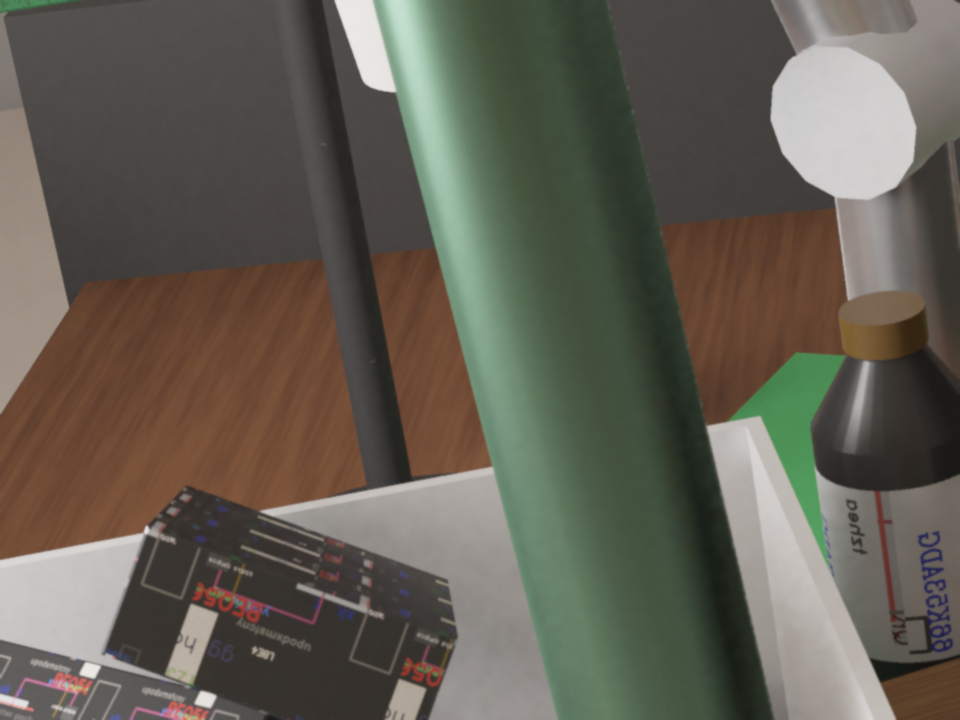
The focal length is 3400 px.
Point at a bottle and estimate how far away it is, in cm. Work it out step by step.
Position in the image: (892, 484)
Edge pixels: (885, 291), (885, 680)
Span in pixels = 680 - 291 = 389 px
Actual span ~ 13.8 cm
Distance from the camera = focal length * actual span / span in pixels = 3400 * 13.8 / 389 = 120.6 cm
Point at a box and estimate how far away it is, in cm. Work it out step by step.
Position in the image: (281, 616)
Edge pixels: (132, 565), (443, 678)
Span in pixels = sqrt((443 - 132)**2 + (678 - 565)**2) = 331 px
Actual span ~ 9.2 cm
Distance from the camera = focal length * actual span / span in pixels = 3400 * 9.2 / 331 = 94.5 cm
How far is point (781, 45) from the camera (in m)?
1.623
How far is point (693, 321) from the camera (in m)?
1.550
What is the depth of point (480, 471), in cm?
114.5
